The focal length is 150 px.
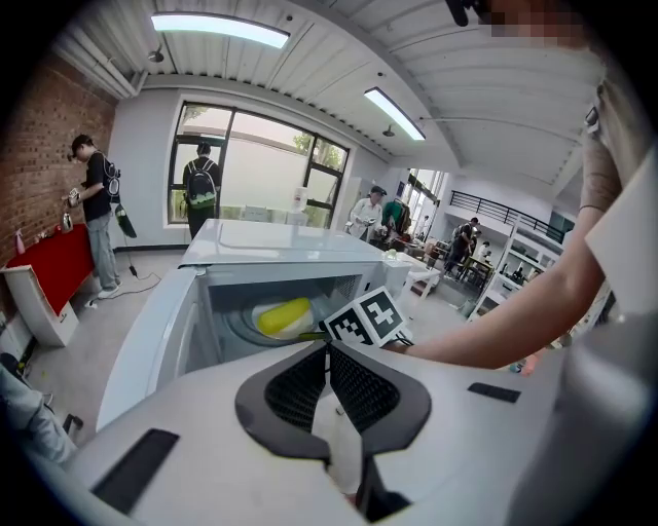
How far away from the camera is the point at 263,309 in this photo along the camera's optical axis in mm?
392

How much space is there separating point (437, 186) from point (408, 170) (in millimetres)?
2454

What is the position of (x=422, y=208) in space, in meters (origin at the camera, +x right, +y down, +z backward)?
(3.681, -2.238, -5.372)

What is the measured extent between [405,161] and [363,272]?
175.98 inches

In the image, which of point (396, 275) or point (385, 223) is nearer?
point (396, 275)

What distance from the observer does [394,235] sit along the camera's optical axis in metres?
4.548

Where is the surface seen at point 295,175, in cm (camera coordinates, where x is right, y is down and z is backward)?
(-70.6, -194.8, -305.8)

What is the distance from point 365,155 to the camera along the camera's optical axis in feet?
10.995

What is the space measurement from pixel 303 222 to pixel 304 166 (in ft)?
4.418

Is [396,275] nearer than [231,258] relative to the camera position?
No

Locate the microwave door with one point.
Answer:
(144, 339)

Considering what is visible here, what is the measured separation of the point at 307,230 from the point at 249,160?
10.269 feet

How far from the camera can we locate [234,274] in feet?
0.601

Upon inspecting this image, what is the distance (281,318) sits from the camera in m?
0.336

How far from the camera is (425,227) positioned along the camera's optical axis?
5.541m

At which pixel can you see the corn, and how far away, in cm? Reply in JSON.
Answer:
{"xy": [283, 314], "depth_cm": 34.5}

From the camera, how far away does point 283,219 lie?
11.083ft

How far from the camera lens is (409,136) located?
235.7cm

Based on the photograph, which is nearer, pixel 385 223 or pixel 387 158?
pixel 387 158
